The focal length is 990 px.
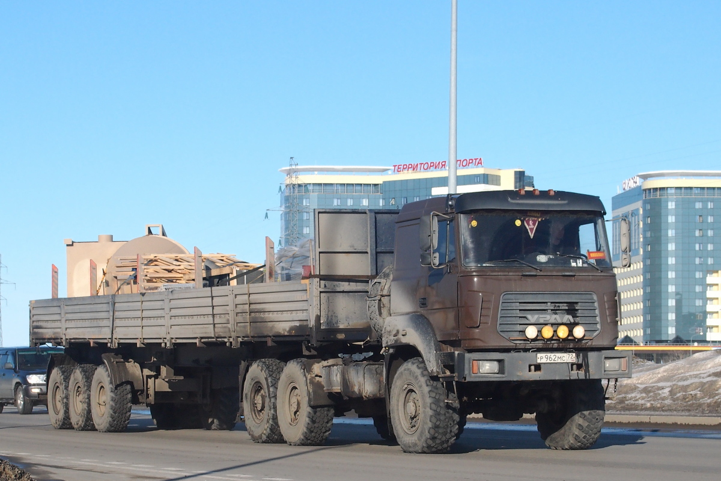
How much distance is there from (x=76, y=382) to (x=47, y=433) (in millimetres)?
1388

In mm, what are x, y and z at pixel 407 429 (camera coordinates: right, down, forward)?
(602, 2410, 12680)

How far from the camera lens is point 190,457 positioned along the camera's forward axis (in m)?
13.5

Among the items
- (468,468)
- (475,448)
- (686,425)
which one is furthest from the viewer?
(686,425)

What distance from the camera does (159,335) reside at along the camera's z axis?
18156 mm

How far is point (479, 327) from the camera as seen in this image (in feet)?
38.0

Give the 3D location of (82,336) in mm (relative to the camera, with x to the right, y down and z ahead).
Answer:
(-5821, 2003, 20781)

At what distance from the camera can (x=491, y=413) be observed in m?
13.0

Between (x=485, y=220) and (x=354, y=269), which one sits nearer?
(x=485, y=220)

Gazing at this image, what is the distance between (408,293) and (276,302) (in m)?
3.04

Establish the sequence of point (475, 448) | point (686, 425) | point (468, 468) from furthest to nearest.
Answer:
point (686, 425) > point (475, 448) > point (468, 468)

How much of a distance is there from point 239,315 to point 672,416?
32.5ft

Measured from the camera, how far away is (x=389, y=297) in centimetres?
1370

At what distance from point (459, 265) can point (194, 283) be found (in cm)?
879

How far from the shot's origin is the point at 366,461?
1239cm

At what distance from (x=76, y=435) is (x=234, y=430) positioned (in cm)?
307

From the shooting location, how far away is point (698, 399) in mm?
23938

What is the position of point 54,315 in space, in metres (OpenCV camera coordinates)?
(-6.74, 1.65, 21.94)

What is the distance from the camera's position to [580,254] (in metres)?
12.2

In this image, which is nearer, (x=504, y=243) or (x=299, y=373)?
(x=504, y=243)

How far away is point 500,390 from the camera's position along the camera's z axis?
12703mm

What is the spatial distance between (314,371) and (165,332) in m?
4.32

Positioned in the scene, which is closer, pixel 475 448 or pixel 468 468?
pixel 468 468
